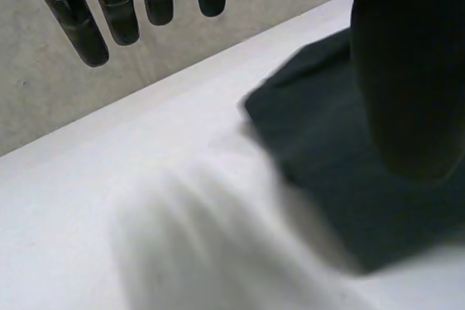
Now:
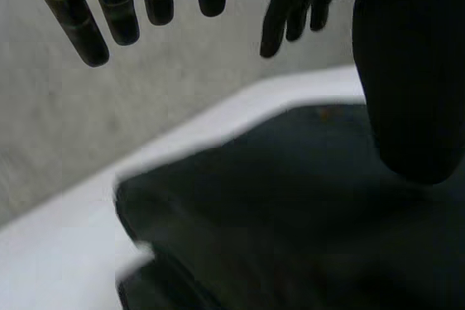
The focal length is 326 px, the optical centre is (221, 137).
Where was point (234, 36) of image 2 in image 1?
out of view
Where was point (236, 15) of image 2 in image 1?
out of view
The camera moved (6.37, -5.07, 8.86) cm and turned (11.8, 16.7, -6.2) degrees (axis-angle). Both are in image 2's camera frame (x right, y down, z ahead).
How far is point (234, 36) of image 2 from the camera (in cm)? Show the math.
Match in image 1: out of view, so can't triangulate
Depth ≈ 84.6 cm
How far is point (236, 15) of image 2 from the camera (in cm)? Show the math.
Match in image 1: out of view, so can't triangulate
Depth ≈ 84.8 cm
